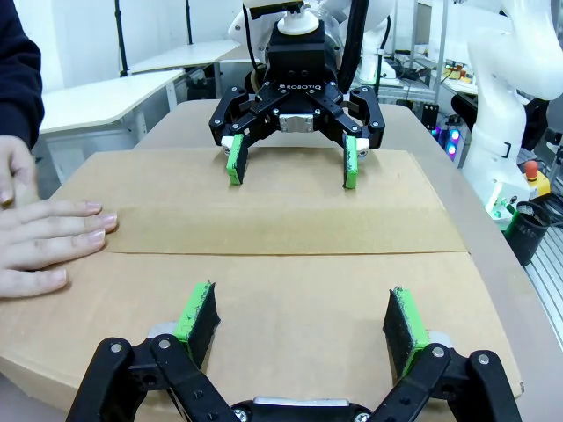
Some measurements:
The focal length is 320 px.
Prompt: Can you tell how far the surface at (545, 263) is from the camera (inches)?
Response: 19.3

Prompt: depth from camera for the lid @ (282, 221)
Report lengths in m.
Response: 0.215

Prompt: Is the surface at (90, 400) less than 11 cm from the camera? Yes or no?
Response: yes

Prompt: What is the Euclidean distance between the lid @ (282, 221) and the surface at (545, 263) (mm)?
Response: 614

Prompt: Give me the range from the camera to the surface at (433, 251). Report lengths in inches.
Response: 6.9

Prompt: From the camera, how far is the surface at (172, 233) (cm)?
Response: 20.8

